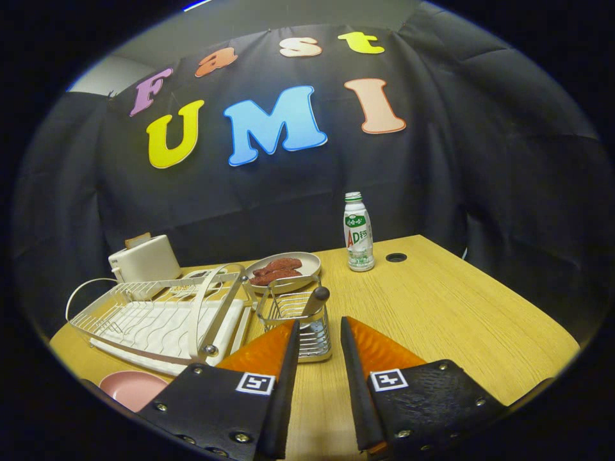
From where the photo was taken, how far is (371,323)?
0.27m

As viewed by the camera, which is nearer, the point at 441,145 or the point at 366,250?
the point at 366,250

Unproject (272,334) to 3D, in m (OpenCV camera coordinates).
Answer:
(-0.024, 0.077, 0.120)

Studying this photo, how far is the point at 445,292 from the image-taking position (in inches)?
11.63

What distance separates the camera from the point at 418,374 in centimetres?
5.6

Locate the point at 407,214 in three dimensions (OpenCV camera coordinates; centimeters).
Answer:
(34.2, -6.7, 66.0)

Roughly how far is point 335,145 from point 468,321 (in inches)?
25.45

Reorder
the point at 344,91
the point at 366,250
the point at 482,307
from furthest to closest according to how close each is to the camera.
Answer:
the point at 344,91
the point at 366,250
the point at 482,307

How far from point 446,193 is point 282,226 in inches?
23.80

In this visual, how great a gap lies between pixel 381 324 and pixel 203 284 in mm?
254

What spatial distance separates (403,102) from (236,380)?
88.7 cm

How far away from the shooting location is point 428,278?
0.36 meters

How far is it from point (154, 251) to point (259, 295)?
37.9 cm

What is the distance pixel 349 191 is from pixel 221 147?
48.0 cm

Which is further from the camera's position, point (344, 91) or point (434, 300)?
point (344, 91)

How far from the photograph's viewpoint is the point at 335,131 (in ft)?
2.03

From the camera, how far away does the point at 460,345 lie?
17.0cm

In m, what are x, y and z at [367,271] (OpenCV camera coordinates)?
(0.137, 0.108, 0.458)

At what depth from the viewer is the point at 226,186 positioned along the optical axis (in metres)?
0.67

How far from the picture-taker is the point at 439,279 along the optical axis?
13.60 inches

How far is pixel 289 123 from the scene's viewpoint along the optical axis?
0.62 meters

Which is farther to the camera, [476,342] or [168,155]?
[168,155]

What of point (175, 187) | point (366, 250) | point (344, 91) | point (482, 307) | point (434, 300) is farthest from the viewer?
point (175, 187)
